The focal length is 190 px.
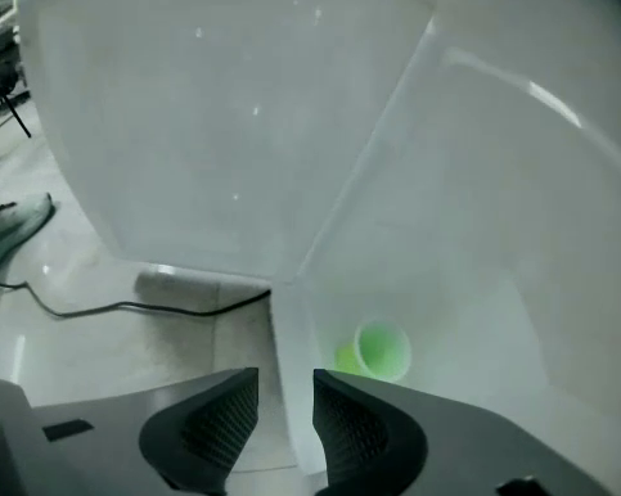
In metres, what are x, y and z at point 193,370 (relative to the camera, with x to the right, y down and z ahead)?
(-0.196, 0.205, 0.252)

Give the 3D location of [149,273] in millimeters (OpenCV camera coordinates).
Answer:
(-324, 43, 315)

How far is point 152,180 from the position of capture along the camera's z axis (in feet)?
0.704

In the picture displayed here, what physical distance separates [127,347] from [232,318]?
20.1 cm

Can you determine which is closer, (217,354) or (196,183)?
(196,183)

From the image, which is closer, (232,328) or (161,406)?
(161,406)

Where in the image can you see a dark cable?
[115,306]

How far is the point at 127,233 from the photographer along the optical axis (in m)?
0.253

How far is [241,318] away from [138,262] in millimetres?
252

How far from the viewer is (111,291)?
0.261m

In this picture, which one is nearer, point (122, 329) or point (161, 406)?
point (161, 406)

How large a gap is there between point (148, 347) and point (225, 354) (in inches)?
5.52

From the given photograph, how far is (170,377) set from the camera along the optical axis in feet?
0.747

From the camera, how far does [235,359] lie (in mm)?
290

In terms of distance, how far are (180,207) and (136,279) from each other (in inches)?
7.89

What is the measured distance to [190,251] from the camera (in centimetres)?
30.3

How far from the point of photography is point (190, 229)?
276mm

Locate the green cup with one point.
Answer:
(382, 351)

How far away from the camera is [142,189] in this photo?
0.218m
